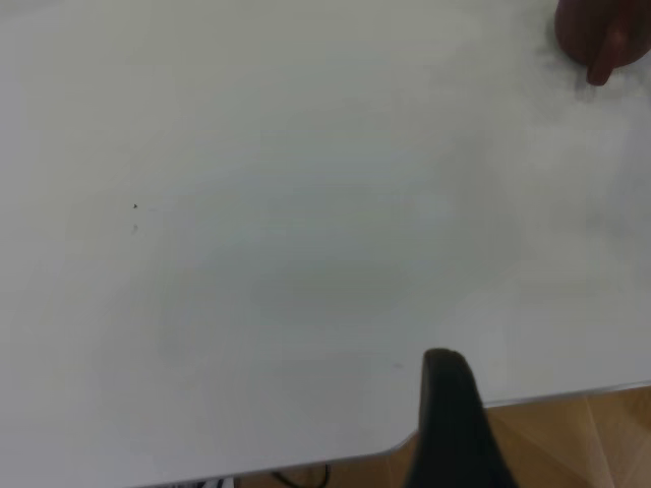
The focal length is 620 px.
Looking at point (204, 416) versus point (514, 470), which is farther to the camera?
point (514, 470)

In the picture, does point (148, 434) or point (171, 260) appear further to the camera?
point (171, 260)

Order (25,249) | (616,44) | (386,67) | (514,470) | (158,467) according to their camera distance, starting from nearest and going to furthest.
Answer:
(158,467)
(616,44)
(25,249)
(386,67)
(514,470)

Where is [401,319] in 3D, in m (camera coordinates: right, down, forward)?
(0.055, 0.055, 0.502)

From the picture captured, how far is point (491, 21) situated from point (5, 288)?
0.516 metres

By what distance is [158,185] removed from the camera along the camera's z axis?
1.867 feet

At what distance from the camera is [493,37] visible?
24.30 inches

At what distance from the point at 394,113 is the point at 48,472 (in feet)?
1.367

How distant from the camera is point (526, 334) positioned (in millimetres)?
490

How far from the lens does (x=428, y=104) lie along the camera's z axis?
1.930 feet

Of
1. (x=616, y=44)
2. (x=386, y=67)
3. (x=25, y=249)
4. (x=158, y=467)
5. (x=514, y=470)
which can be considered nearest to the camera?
(x=158, y=467)

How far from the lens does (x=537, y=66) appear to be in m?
0.599

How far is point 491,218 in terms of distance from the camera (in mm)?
535

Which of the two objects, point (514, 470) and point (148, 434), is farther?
point (514, 470)

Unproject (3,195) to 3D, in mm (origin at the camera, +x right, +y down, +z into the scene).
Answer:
(-300, -51, 574)

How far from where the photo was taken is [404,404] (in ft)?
1.556

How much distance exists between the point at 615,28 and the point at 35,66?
21.47 inches

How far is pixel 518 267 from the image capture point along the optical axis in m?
0.514

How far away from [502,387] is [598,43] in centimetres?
31.4

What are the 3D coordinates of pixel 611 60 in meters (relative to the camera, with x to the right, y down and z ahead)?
(0.235, -0.161, 0.529)

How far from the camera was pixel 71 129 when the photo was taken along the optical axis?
0.601 meters

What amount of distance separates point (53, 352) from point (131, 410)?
0.085 meters

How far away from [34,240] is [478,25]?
0.466 m
